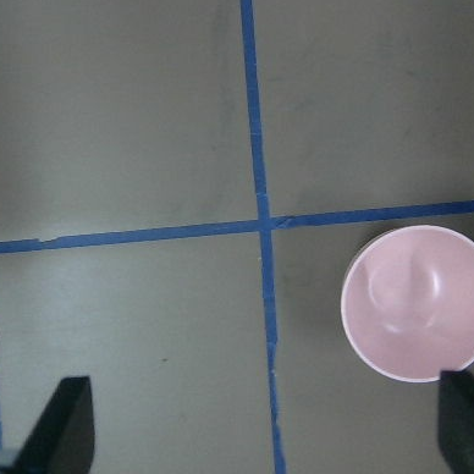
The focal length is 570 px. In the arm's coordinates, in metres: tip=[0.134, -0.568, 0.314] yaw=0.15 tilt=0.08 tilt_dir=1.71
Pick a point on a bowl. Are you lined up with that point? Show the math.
Bowl: at (422, 297)
Going straight down, the gripper lands at: (238, 243)
Offset right in the image ≈ 0.153 m
Offset up in the image ≈ -0.048 m
Image right, in the arm's axes = (cos(yaw), sin(yaw)) = (cos(0.15), sin(0.15)) = (0.989, 0.149)
Image up, in the arm's axes = (-sin(yaw), cos(yaw)) = (-0.149, 0.989)
Move = offset right * image right + offset up * image up = 0.153 * (0.989, 0.149) + (-0.048) * (-0.149, 0.989) = (0.158, -0.025) m
Goal = tip + move = (0.134, -0.568) + (0.158, -0.025) = (0.292, -0.593) m
Length of the move = sqrt(0.158^2 + (-0.025)^2) = 0.160 m
Lined up (within 0.02 m)? 0.160 >= 0.02, so no
